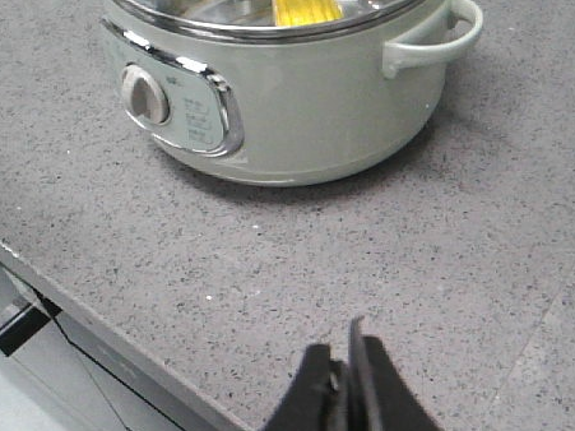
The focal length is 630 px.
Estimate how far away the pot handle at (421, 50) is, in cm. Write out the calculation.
Physical span ≈ 7.3 cm
Edge pixels: (385, 76), (480, 8)
Span in pixels = √((480 − 385)² + (76 − 8)²) = 117 px
Depth = focal length × physical span / span in pixels = 630 × 7.3 / 117 = 39.3 cm
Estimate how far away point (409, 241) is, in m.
0.426
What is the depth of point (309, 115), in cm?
38.5
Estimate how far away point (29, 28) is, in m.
0.596
